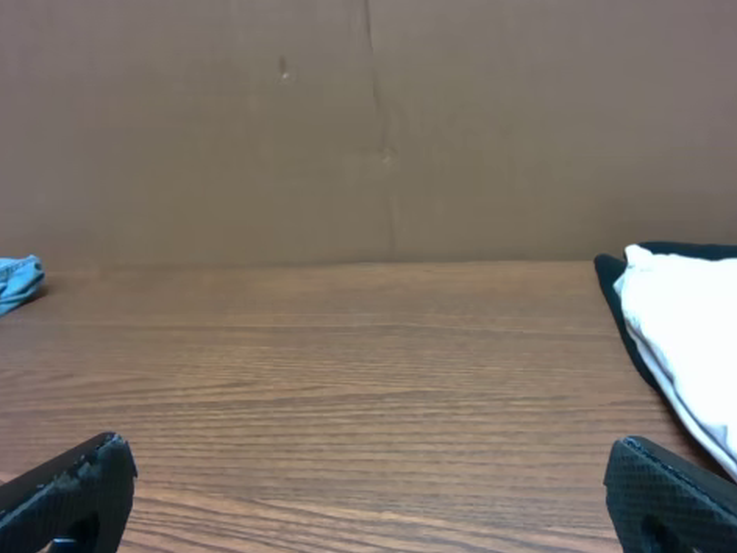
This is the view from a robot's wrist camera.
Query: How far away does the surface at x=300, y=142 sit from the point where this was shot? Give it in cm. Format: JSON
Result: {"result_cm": 60.5}
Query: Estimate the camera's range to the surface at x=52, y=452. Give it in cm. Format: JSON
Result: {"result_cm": 38.9}
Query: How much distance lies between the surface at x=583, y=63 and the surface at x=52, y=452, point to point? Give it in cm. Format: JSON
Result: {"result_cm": 60.2}
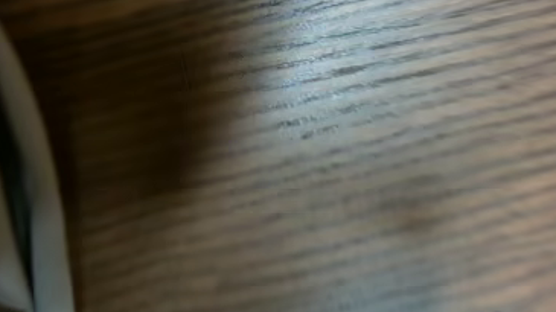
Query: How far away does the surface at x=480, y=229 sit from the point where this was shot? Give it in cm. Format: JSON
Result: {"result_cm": 11.8}
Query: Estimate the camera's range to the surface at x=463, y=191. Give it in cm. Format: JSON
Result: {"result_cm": 11.5}
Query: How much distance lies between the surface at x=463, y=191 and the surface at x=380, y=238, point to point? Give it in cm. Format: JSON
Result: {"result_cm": 2.2}
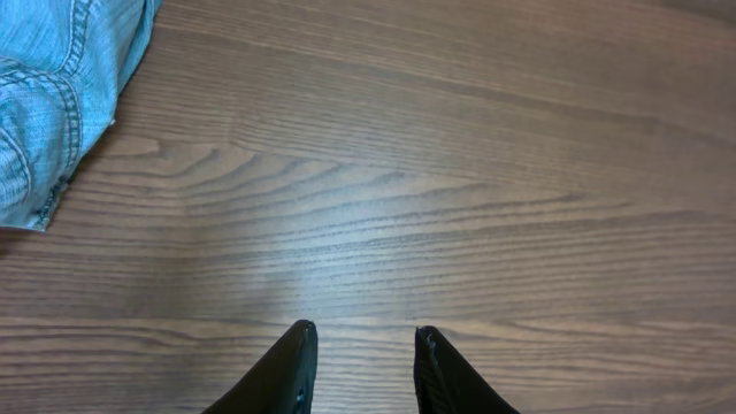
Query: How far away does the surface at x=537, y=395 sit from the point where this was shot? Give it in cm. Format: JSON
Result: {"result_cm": 31.9}
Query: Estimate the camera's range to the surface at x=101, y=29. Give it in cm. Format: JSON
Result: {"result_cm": 21.5}
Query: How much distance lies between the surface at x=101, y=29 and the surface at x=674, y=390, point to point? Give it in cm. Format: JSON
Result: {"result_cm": 55.4}
